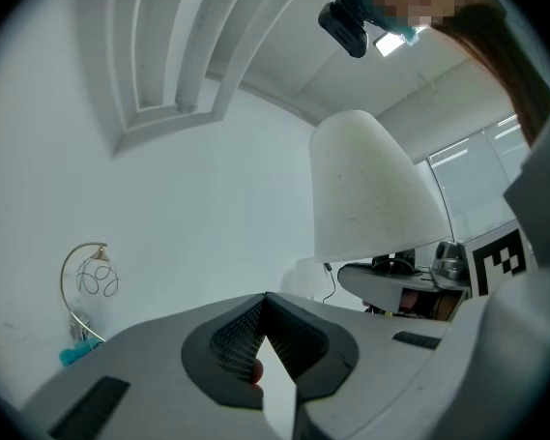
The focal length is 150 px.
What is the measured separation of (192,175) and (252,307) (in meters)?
0.738

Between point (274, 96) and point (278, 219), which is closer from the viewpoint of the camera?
point (278, 219)

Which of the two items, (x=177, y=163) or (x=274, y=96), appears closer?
(x=177, y=163)

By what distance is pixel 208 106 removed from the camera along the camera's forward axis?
77.4 cm

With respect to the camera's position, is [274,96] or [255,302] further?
[274,96]

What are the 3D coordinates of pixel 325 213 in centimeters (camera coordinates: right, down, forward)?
(5.1, -0.7, 14.4)

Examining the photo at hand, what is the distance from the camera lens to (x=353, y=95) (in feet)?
5.566

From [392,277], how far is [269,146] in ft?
3.443

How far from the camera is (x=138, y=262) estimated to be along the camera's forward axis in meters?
0.440

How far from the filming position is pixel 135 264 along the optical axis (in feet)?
1.414

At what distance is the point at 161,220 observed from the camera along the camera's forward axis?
1.739ft

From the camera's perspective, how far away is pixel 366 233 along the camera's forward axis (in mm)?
109

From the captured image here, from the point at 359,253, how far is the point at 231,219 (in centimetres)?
66.9

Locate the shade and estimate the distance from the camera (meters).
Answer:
(374,203), 0.110 meters

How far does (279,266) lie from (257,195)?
424mm

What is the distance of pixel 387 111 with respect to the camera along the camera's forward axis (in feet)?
6.075

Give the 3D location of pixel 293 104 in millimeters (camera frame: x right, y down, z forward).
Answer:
(248, -1468, 1583)

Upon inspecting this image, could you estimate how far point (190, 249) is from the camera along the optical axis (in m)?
0.574
